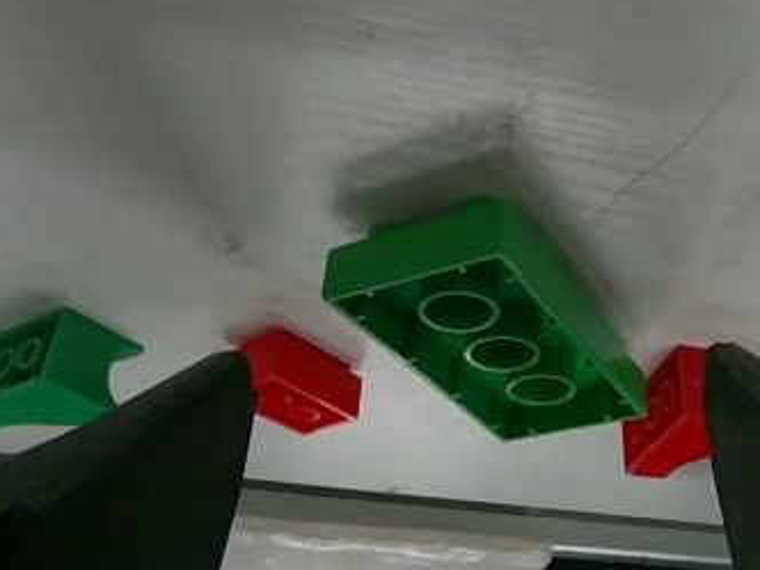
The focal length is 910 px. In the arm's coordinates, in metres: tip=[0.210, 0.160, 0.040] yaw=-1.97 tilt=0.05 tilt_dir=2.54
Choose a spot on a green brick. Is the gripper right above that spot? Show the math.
Green brick: pixel (465, 289)
Spot straight below the gripper: (477, 334)
Gap right in the picture ≈ 0.000 m
Gap up in the picture ≈ 0.014 m
Picture right, in the arm's axes = (cos(yaw), sin(yaw)) = (cos(-1.97), sin(-1.97)) = (-0.389, -0.921)
Picture up, in the arm's axes = (-sin(yaw), cos(yaw)) = (0.921, -0.389)
Move = gap right × picture right + gap up × picture up = 0.000 × (-0.389, -0.921) + 0.014 × (0.921, -0.389) = (0.013, -0.005) m
Target = tip + move = (0.210, 0.160) + (0.013, -0.005) = (0.223, 0.155) m
Distance to move = √(0.013² + (-0.005)²) = 0.014 m
Lined up (within 0.02 m)? 0.014 < 0.02, so yes
